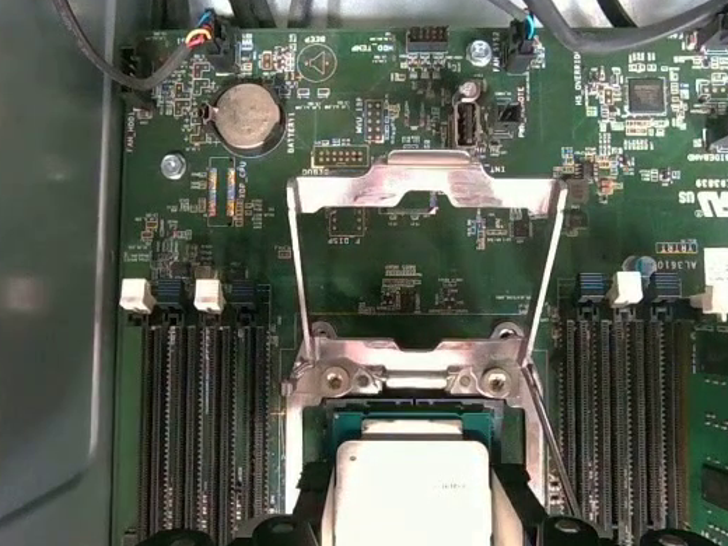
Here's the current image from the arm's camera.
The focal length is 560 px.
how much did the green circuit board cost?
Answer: can't tell from the photo
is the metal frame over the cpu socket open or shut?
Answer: The metal frame is swung open.
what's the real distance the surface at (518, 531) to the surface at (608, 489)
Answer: 2.3 inches
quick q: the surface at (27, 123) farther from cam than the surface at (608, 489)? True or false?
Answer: false
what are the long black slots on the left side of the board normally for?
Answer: holding memory (RAM) modules
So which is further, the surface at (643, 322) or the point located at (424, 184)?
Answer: the surface at (643, 322)
